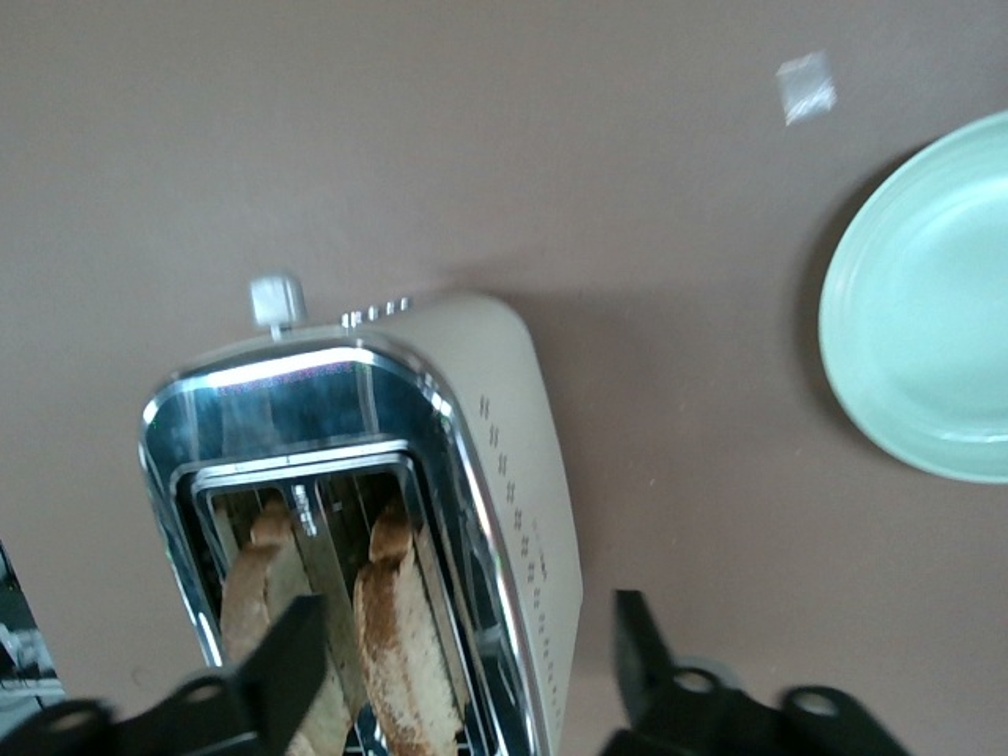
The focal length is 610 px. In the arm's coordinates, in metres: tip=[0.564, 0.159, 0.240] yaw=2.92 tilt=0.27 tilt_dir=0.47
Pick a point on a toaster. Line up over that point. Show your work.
Toaster: at (407, 402)
Going straight down, the gripper lands at: (571, 383)
Gap right in the image ≈ -0.042 m
Gap up in the image ≈ 0.038 m (as if seen from straight overhead; perspective puts the point's pixel below the landing spot)
Image right, in the arm's axes = (cos(yaw), sin(yaw)) = (cos(2.92), sin(2.92)) = (-0.976, 0.220)
Image up, in the arm's axes = (-sin(yaw), cos(yaw)) = (-0.220, -0.976)
Move = gap right * image right + gap up * image up = -0.042 * (-0.976, 0.220) + 0.038 * (-0.220, -0.976) = (0.033, -0.046) m
Goal = tip + move = (0.564, 0.159) + (0.033, -0.046) = (0.597, 0.113) m
Distance to move = sqrt(0.033^2 + (-0.046)^2) = 0.057 m
Lined up already (within 0.02 m)? 0.057 >= 0.02, so no
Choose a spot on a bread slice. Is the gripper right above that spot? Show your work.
Bread slice: at (407, 681)
Going straight down, the gripper lands at: (571, 383)
Gap right in the image ≈ -0.034 m
Gap up in the image ≈ -0.054 m
Image right, in the arm's axes = (cos(yaw), sin(yaw)) = (cos(2.92), sin(2.92)) = (-0.976, 0.220)
Image up, in the arm's axes = (-sin(yaw), cos(yaw)) = (-0.220, -0.976)
Move = gap right * image right + gap up * image up = -0.034 * (-0.976, 0.220) + (-0.054) * (-0.220, -0.976) = (0.045, 0.045) m
Goal = tip + move = (0.564, 0.159) + (0.045, 0.045) = (0.609, 0.204) m
Distance to move = sqrt(0.045^2 + 0.045^2) = 0.064 m
Lined up (within 0.02 m)? 0.064 >= 0.02, so no
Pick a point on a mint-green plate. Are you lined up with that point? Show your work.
Mint-green plate: at (915, 290)
Going straight down, the gripper lands at: (571, 383)
Gap right in the image ≈ 0.196 m
Gap up in the image ≈ 0.062 m
Image right, in the arm's axes = (cos(yaw), sin(yaw)) = (cos(2.92), sin(2.92)) = (-0.976, 0.220)
Image up, in the arm's axes = (-sin(yaw), cos(yaw)) = (-0.220, -0.976)
Move = gap right * image right + gap up * image up = 0.196 * (-0.976, 0.220) + 0.062 * (-0.220, -0.976) = (-0.205, -0.017) m
Goal = tip + move = (0.564, 0.159) + (-0.205, -0.017) = (0.359, 0.142) m
Distance to move = sqrt((-0.205)^2 + (-0.017)^2) = 0.206 m
Lined up (within 0.02 m)? 0.206 >= 0.02, so no
